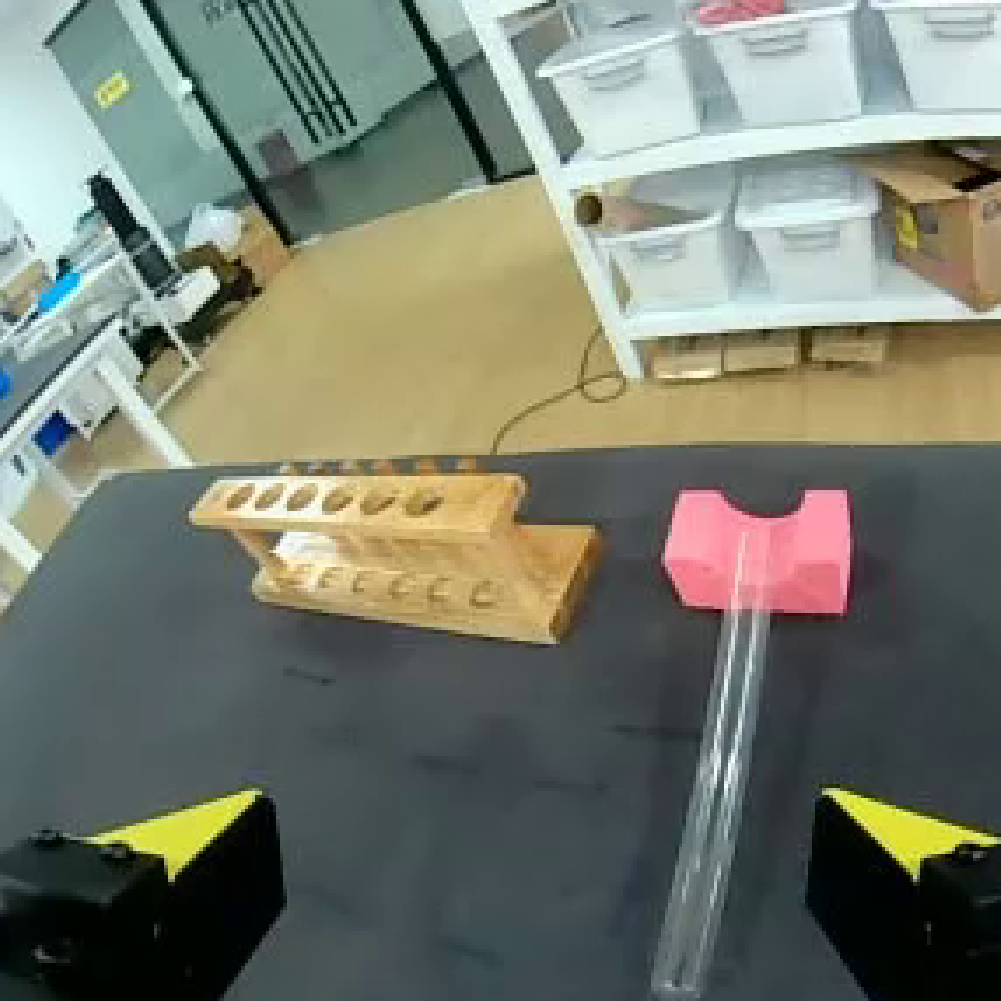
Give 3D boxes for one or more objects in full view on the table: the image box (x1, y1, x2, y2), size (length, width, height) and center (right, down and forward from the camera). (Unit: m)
pink block: [662, 490, 850, 616]; [0.082, 0.043, 0.042]; [0.121, 0.026, 0.323] m

